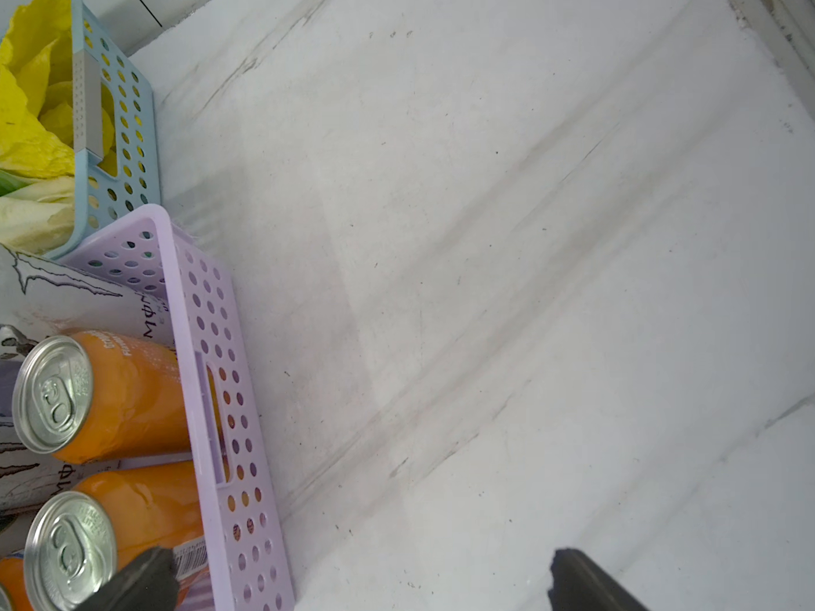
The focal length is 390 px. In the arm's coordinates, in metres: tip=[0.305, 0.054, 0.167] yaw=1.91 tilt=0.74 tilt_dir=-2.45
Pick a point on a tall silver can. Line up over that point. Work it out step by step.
Tall silver can: pixel (20, 300)
Where the gripper would land: (441, 494)
Offset right in the image ≈ -0.191 m
Offset up in the image ≈ 0.091 m
Image right, in the arm's axes = (cos(yaw), sin(yaw)) = (cos(1.91), sin(1.91)) = (-0.333, 0.943)
Image up, in the arm's axes = (-sin(yaw), cos(yaw)) = (-0.943, -0.333)
Move = offset right × image right + offset up × image up = -0.191 × (-0.333, 0.943) + 0.091 × (-0.943, -0.333) = (-0.022, -0.210) m
New position = tip + move = (0.305, 0.054) + (-0.022, -0.210) = (0.283, -0.156) m
Length of the move = √((-0.022)² + (-0.210)²) = 0.211 m
Lined up before the move (within 0.02 m)? 0.211 ≥ 0.02, so no
